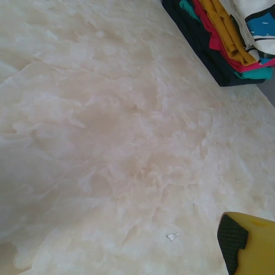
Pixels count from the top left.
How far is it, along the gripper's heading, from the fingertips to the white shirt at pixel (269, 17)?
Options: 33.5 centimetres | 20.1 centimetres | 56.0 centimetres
33.5 centimetres
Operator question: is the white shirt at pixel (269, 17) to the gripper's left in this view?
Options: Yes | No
No
